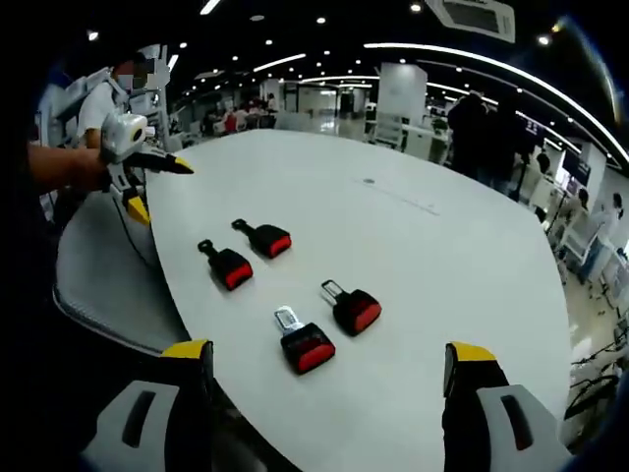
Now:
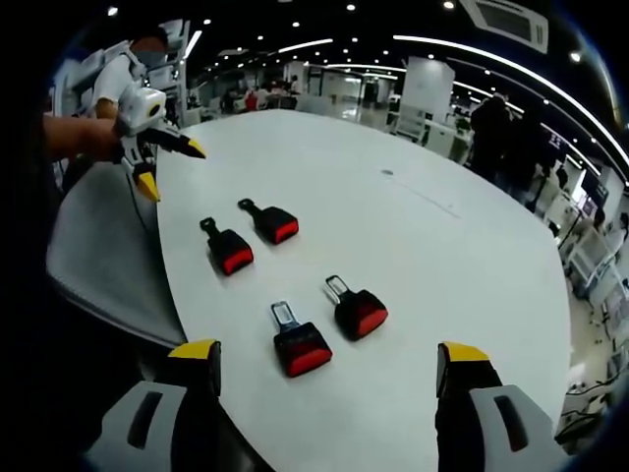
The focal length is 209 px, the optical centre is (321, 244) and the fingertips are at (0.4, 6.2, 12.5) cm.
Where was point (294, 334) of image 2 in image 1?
[299, 335]
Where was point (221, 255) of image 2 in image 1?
[222, 272]
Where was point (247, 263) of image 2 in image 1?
[247, 277]
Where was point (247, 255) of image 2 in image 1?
[246, 270]
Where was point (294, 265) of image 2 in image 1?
[291, 275]
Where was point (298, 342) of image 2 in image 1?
[303, 342]
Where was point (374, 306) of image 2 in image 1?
[368, 303]
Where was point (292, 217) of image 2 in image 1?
[284, 232]
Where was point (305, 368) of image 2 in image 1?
[312, 364]
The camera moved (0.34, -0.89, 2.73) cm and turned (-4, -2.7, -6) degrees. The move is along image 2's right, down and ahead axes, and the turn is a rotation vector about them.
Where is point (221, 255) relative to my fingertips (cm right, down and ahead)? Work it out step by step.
Same point in image 1: (222, 272)
Lens distortion: too large to triangulate
Estimated depth ~ 26.2 cm
Right of the camera ~ -13.6 cm
Down from the camera ~ 1.5 cm
From the fingertips = (right, down, depth) - fingertips = (-13.6, 1.5, 26.2) - (0.4, 6.2, 12.5) = (-14.0, -4.7, 13.7) cm
Is that point where the fingertips would close? no
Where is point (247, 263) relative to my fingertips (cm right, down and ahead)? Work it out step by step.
Same point in image 1: (247, 277)
Lens distortion: small
Without the rotation = (247, 277) rotated by (4, 2.7, 6) degrees = (256, 255)
Parallax in x = 256 - 247 = 9 px, too small to triangulate
Estimated depth ~ 28.7 cm
Right of the camera ~ -10.7 cm
Down from the camera ~ 2.7 cm
From the fingertips = (right, down, depth) - fingertips = (-10.7, 2.7, 28.7) - (0.4, 6.2, 12.5) = (-11.1, -3.5, 16.2) cm
Is that point where the fingertips would close? no
